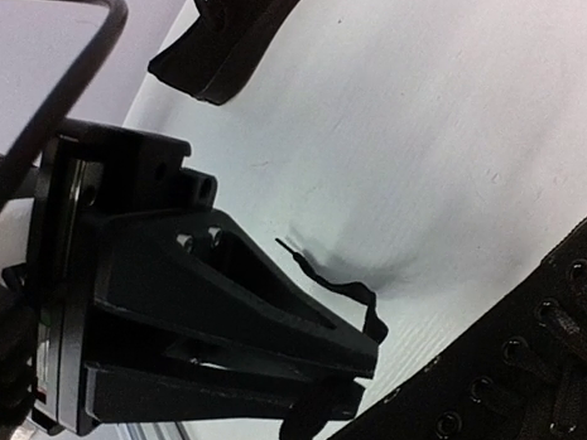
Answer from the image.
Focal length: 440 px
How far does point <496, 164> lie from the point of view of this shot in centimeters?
18.9 centimeters

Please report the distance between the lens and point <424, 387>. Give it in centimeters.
14.3 centimeters

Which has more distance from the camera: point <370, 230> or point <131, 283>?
point <370, 230>

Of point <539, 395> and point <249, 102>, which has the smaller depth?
point <539, 395>

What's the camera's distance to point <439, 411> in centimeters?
13.1 centimeters

